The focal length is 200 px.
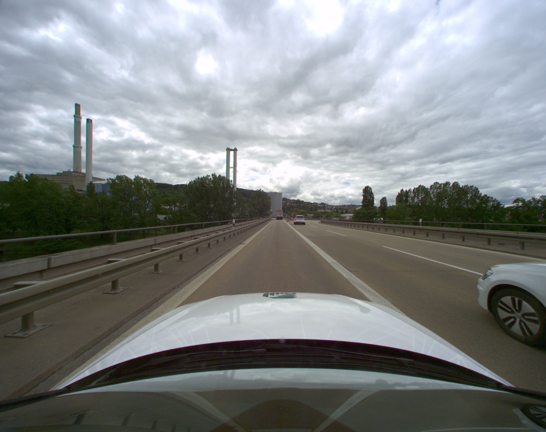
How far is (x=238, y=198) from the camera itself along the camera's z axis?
7567 cm

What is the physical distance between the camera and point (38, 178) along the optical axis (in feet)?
235

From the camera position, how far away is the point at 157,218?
7615 cm

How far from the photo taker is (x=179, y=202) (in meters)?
77.6

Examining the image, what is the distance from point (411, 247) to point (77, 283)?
11536mm

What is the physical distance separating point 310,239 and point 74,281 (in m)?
11.6

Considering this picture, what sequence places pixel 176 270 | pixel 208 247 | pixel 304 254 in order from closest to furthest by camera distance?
pixel 176 270, pixel 304 254, pixel 208 247

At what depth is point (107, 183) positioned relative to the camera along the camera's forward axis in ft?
230

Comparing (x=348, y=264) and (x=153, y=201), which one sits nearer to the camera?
(x=348, y=264)

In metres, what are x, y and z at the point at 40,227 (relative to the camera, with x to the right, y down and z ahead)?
(-78.18, 4.08, 67.53)

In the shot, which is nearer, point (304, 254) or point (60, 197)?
point (304, 254)

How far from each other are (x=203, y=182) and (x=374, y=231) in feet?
216

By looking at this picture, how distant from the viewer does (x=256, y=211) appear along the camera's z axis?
77189 mm

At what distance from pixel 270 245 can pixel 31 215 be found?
97.7 metres

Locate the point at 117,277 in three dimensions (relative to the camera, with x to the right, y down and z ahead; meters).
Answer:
(-2.71, 1.05, 3.48)

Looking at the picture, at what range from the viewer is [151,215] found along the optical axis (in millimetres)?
75680

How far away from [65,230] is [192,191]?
45.9 metres

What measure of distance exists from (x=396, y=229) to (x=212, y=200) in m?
70.4

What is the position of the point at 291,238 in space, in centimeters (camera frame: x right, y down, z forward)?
(99, 162, 1431)

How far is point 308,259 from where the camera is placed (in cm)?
719

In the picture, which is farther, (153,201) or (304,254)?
(153,201)

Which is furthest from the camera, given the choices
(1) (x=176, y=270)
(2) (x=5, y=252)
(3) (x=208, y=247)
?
(2) (x=5, y=252)

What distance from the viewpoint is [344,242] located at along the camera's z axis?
11.5 metres
